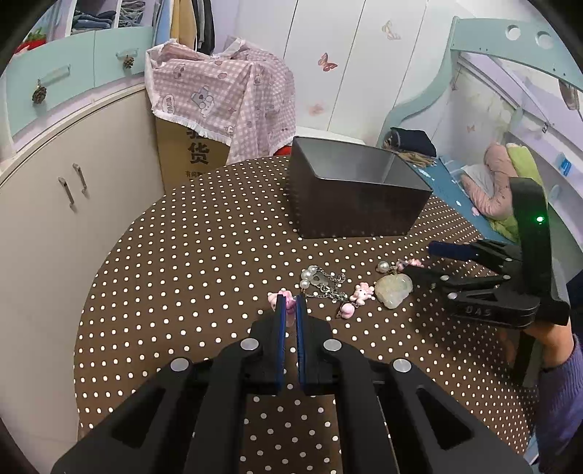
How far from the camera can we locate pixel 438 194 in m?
1.027

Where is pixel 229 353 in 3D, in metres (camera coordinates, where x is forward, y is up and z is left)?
(0.070, -0.038, 0.022)

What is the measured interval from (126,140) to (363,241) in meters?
0.881

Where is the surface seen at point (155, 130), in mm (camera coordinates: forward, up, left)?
(774, 505, 608)

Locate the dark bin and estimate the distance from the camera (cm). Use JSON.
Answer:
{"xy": [349, 204], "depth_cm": 19.7}

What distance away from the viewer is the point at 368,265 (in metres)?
0.210

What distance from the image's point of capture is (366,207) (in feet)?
0.668

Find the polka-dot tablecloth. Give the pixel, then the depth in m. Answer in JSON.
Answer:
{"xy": [181, 278], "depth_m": 0.167}

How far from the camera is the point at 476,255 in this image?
0.605 feet

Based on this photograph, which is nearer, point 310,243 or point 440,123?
point 310,243

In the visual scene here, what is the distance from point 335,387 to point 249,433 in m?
0.087

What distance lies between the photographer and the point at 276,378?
0.066 metres

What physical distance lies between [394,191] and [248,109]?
673mm

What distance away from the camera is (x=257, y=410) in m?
0.111

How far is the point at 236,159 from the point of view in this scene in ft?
2.407

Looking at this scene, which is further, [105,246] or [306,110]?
[306,110]

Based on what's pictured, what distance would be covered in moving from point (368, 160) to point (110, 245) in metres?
0.887

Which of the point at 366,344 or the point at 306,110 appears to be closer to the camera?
the point at 366,344

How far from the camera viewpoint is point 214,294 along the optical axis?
163 millimetres

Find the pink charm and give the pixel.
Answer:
(289, 301)
